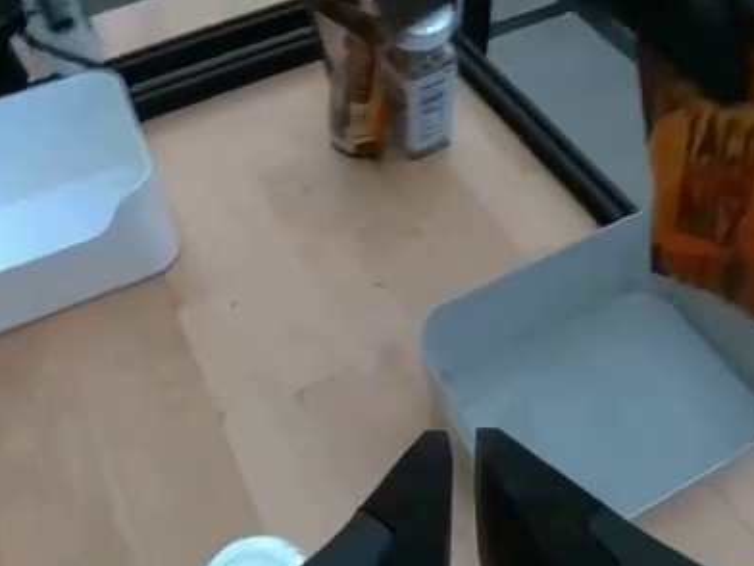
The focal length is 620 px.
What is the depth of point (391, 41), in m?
0.423
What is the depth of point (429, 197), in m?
0.479
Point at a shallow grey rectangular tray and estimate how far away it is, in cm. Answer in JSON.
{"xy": [591, 359], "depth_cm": 39.7}
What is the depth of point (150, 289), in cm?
44.4
